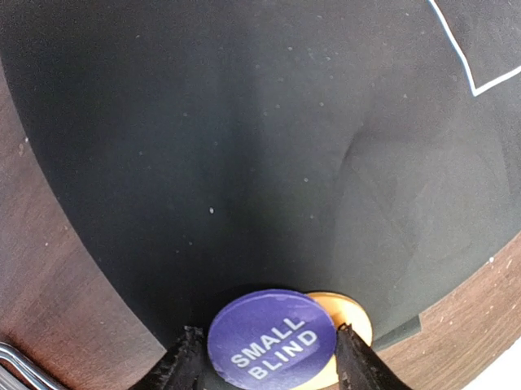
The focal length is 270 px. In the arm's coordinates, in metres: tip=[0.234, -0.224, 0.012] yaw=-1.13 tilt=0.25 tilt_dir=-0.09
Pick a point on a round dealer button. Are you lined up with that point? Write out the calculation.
Round dealer button: pixel (272, 339)
Where the gripper would land: (270, 342)
Error right in the image: about 0.000 m
Error up in the image: about 0.010 m
Image right, in the arm's axes = (cos(yaw), sin(yaw)) = (cos(-1.13), sin(-1.13)) = (0.427, -0.904)
Image up, in the arm's axes = (-sin(yaw), cos(yaw)) = (0.904, 0.427)
Move = error right * image right + error up * image up = 0.000 * (0.427, -0.904) + 0.010 * (0.904, 0.427) = (0.009, 0.004) m
Goal = tip + move = (0.234, -0.224) + (0.009, 0.004) = (0.243, -0.220) m
Distance to move = sqrt(0.009^2 + 0.004^2) = 0.010 m
Lined up (within 0.02 m)? 0.010 < 0.02, so yes
